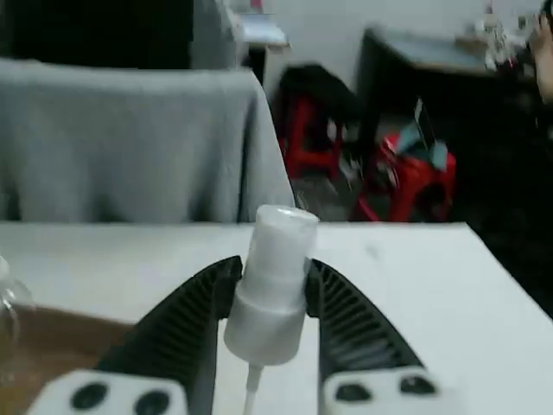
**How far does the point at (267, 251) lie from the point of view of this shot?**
13 cm.

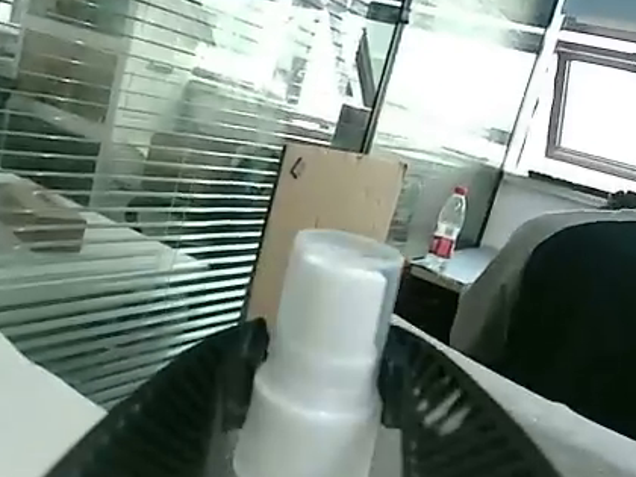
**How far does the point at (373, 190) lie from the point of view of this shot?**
118 cm.

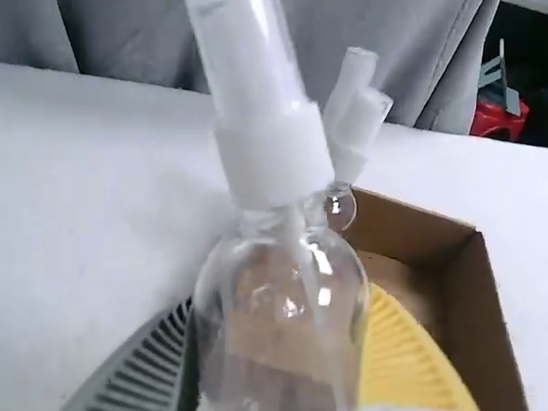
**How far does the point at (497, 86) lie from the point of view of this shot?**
152 cm.

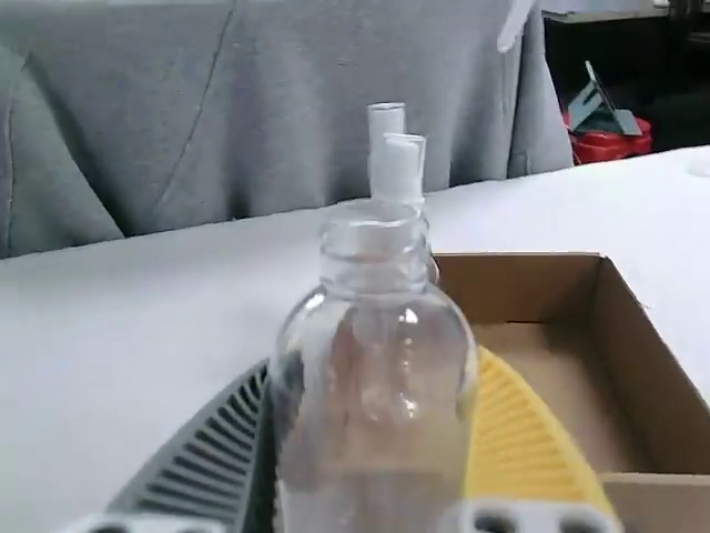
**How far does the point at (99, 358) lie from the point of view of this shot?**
32 cm.

